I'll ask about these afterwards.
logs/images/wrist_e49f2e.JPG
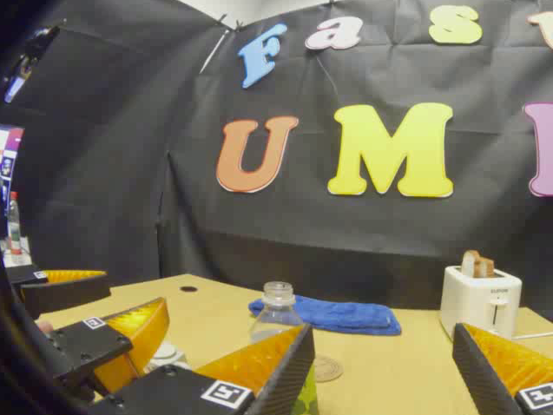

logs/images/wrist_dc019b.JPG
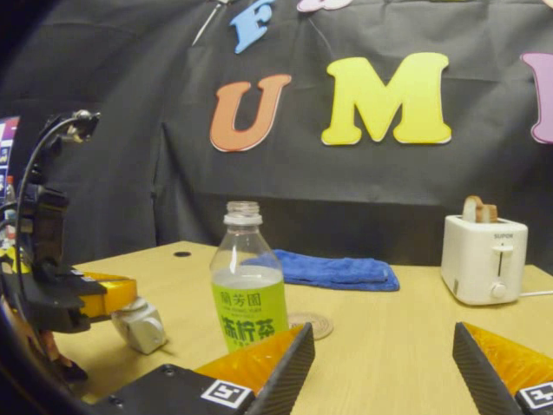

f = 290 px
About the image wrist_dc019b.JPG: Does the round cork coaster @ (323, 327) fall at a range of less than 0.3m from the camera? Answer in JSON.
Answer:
{"value": false}
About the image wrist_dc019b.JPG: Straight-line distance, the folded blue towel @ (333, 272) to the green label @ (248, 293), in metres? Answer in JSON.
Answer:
{"value_m": 0.432}
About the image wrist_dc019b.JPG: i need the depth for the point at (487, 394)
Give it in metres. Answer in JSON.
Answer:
{"value_m": 0.058}
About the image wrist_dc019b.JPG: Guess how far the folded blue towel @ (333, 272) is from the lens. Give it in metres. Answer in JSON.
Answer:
{"value_m": 0.594}
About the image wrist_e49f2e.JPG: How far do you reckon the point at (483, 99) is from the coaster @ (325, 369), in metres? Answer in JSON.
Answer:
{"value_m": 0.866}
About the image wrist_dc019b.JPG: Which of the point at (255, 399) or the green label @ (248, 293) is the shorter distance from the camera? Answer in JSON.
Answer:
{"value": "point at (255, 399)"}
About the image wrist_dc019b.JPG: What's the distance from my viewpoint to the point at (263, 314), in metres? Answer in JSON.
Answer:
{"value_m": 0.199}
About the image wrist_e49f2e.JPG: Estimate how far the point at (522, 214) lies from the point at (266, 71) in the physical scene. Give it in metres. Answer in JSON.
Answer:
{"value_m": 1.157}
